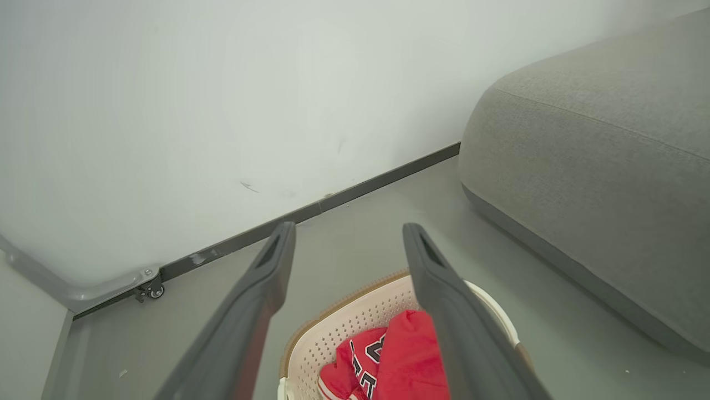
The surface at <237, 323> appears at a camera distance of 6.7 centimeters.
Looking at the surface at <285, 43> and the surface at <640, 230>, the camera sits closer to the surface at <640, 230>.
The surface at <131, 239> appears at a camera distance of 64.6 centimeters.
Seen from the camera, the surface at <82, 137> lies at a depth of 50.5 centimeters.
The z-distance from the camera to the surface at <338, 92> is 67.2 centimeters.
